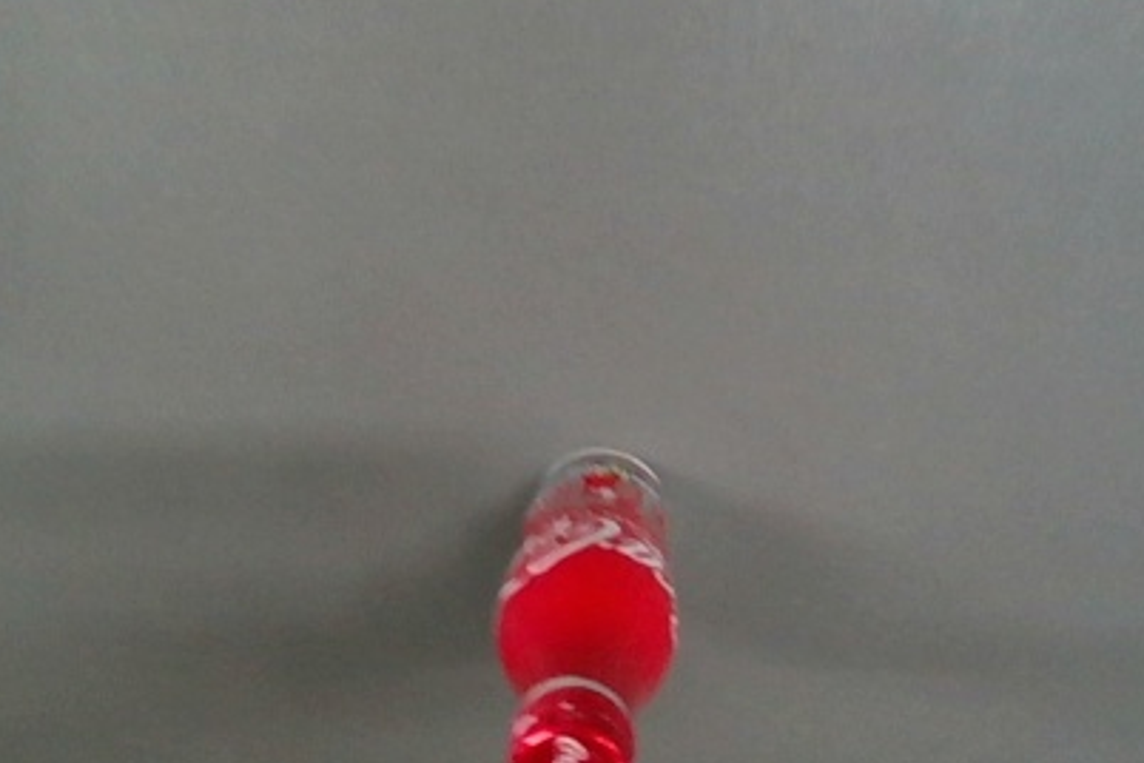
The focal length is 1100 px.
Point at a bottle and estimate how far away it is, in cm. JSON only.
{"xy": [584, 613], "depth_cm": 27.8}
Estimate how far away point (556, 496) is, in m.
0.363
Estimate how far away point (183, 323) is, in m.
0.401
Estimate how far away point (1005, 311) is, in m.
0.385
